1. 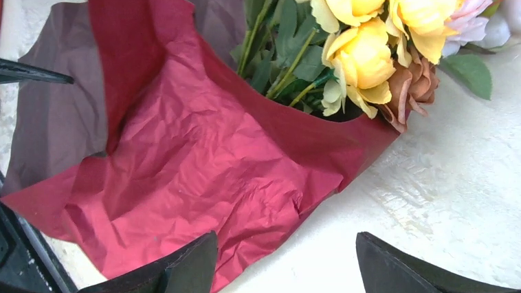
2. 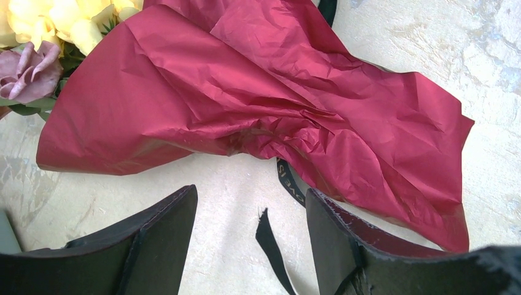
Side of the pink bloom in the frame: left.
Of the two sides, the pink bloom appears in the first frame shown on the right.
